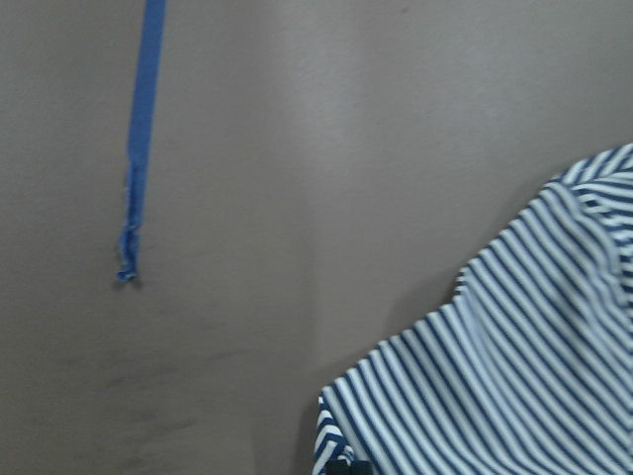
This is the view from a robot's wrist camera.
In this image, the depth of point x=91, y=277 is roughly nineteen centimetres.
Along the camera's viewing axis, point x=615, y=178 is twenty-one centimetres out.
From the viewpoint of this photo, point x=41, y=363 is eighteen centimetres away.
The camera's distance to point x=329, y=141 comes out to twenty-one centimetres.
Point x=194, y=127 has a depth from the camera of twenty-one centimetres.
Measured from the camera, point x=143, y=187 is twenty centimetres away.
From the look of it, point x=544, y=273 is twenty centimetres from the camera.
